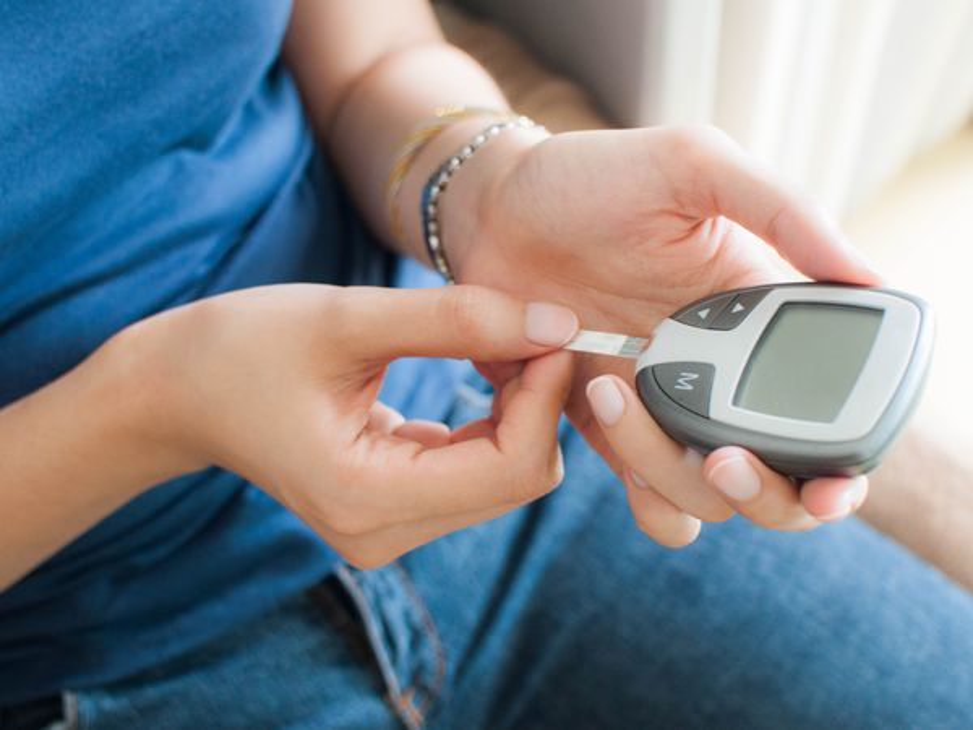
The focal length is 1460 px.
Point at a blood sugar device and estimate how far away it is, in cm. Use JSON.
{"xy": [792, 375], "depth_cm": 35.5}
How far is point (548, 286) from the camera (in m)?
0.418
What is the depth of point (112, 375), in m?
0.388
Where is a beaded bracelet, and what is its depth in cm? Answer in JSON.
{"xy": [441, 185], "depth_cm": 44.4}
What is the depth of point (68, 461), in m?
0.393
